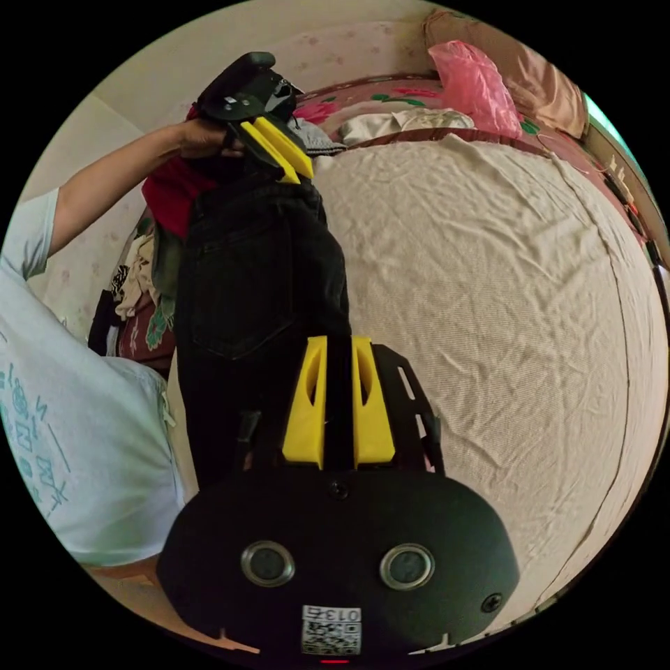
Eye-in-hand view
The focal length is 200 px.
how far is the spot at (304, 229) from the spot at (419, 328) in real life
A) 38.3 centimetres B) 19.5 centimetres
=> B)
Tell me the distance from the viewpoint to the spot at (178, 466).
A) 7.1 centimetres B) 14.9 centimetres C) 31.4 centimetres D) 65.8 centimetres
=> C)
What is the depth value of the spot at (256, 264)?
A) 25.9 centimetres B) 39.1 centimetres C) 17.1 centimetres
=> A)
